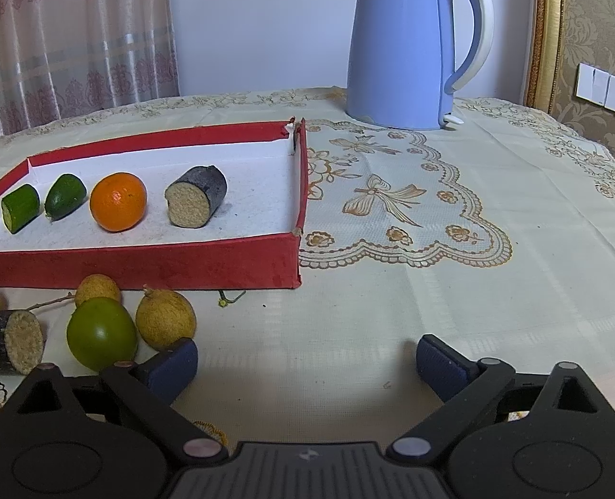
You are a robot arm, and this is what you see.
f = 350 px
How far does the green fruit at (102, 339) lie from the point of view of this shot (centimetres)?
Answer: 13.1 centimetres
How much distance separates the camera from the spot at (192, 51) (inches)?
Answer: 45.1 inches
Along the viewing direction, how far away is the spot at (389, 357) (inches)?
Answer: 6.0 inches
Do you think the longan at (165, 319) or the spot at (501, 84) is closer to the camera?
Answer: the longan at (165, 319)
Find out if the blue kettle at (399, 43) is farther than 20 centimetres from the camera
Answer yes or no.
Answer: yes
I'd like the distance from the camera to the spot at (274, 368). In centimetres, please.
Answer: 14.9 centimetres
